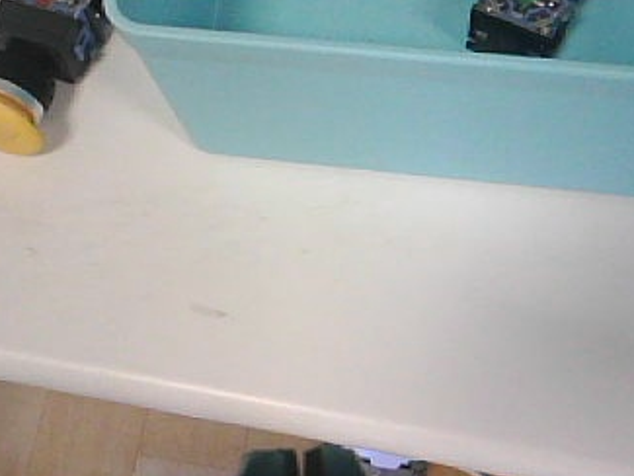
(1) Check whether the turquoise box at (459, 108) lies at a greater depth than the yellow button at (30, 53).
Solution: No
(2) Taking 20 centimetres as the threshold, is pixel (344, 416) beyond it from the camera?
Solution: Yes
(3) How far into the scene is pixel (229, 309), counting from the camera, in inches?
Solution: About 14.4 inches
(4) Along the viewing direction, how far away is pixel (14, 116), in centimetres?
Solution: About 36.7 centimetres
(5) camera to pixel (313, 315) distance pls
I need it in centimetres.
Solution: About 36.4 centimetres
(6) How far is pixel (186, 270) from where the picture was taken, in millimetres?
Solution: About 372 millimetres
